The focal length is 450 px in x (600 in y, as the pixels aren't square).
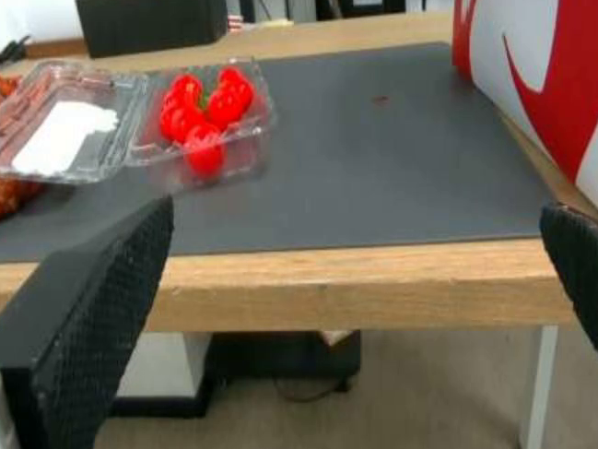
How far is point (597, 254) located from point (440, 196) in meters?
0.17

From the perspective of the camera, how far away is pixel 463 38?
0.40 m

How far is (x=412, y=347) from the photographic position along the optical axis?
1.33 meters

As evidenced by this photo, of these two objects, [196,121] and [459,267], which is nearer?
[459,267]

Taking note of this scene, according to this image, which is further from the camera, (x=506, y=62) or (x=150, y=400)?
(x=150, y=400)

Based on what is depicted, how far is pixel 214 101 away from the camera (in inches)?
14.19

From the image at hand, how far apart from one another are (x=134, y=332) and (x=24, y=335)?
1.07 inches

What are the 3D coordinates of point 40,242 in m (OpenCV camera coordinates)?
(-0.156, 0.008, 0.277)

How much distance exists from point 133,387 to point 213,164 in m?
1.13

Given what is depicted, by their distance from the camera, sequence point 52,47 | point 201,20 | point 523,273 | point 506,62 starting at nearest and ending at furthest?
1. point 523,273
2. point 506,62
3. point 201,20
4. point 52,47

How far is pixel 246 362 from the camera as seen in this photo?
129.4 centimetres

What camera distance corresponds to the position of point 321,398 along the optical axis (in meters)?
1.24

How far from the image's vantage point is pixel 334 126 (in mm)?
371

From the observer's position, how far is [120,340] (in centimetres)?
9.3

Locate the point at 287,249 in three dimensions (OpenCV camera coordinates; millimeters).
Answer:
(-6, 10, 238)

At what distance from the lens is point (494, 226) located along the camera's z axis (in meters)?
0.23

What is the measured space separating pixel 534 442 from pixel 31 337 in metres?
1.17

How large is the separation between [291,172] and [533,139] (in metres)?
0.17

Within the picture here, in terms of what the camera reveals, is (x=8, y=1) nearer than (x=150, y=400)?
Yes

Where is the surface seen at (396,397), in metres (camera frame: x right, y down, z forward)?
(0.265, 0.349, 1.209)

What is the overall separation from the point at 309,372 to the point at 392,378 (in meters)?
0.23

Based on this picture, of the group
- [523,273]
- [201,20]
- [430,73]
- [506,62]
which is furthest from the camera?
[201,20]

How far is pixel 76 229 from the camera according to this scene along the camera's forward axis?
0.930ft
